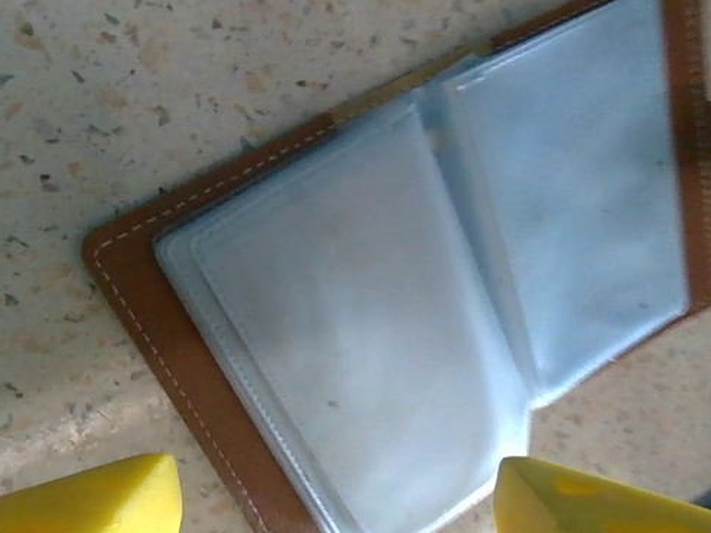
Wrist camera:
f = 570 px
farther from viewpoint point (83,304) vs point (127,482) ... point (83,304)
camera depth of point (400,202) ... 121mm
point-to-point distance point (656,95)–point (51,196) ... 145mm
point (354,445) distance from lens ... 130mm
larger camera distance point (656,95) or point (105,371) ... point (656,95)
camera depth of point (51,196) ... 101mm
